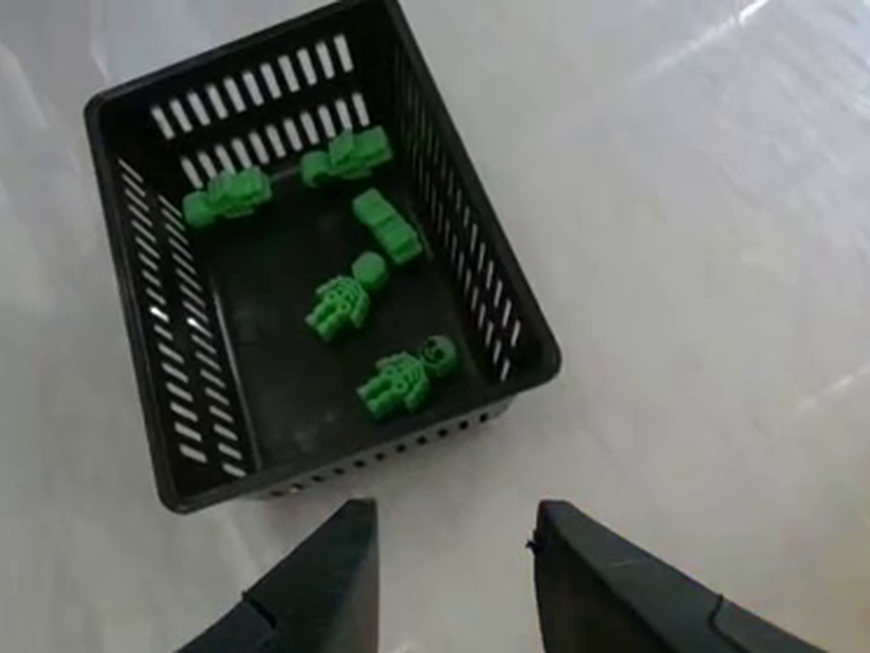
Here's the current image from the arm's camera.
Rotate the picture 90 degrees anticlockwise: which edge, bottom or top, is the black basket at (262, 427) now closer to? bottom
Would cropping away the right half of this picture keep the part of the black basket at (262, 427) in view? yes
